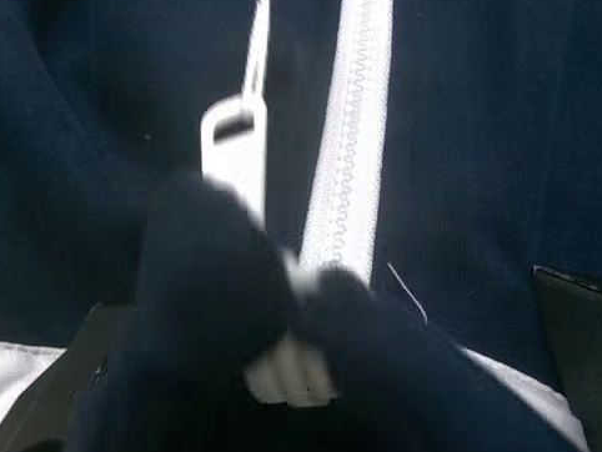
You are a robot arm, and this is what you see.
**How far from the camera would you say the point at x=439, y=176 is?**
Approximately 0.104 m

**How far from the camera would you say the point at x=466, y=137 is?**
Approximately 0.107 m

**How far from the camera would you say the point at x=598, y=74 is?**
Approximately 0.117 m

